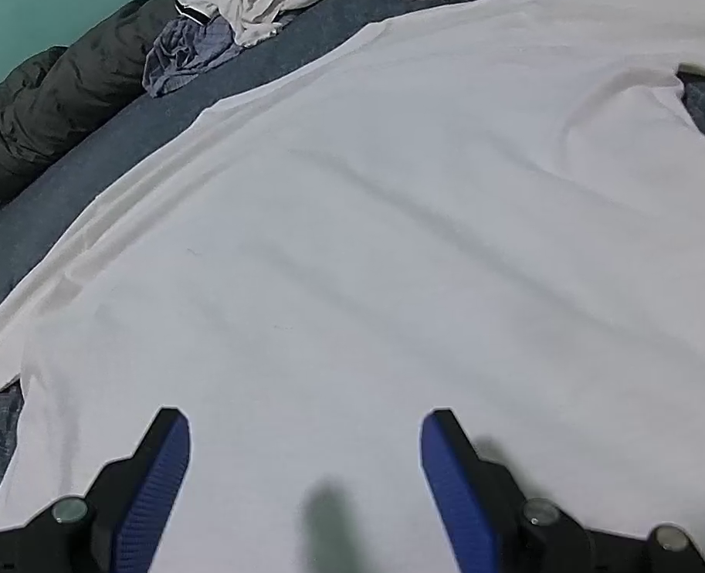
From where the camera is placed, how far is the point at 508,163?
0.206 metres

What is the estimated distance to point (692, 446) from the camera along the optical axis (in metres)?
0.100

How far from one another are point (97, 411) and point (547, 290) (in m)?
0.227

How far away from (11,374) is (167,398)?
0.215 metres

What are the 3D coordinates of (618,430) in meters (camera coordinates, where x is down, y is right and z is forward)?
(0.040, 0.076, 0.115)

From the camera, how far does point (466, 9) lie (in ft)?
1.166

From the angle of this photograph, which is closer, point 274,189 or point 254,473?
point 254,473

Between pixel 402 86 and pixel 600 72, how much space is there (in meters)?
0.133

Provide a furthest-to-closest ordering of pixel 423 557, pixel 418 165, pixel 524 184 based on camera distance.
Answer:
pixel 418 165 > pixel 524 184 > pixel 423 557

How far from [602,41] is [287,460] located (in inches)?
10.86

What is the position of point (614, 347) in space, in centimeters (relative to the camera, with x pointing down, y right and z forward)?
(1.8, 8.3, 13.2)

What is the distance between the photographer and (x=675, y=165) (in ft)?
0.528

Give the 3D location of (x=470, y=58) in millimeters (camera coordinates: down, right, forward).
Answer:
(-149, 80, 282)

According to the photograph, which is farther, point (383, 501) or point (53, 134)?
point (53, 134)

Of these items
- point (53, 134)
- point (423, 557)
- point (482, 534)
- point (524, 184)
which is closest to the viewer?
point (482, 534)

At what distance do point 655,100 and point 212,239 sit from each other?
26.1 cm

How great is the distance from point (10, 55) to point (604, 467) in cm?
153.2

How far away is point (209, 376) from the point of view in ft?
0.671

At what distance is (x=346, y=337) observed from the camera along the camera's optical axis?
0.185 m

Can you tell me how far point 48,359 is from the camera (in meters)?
0.291

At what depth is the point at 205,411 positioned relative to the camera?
7.59 inches

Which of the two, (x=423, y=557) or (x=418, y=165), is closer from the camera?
(x=423, y=557)

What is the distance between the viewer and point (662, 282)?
136 millimetres
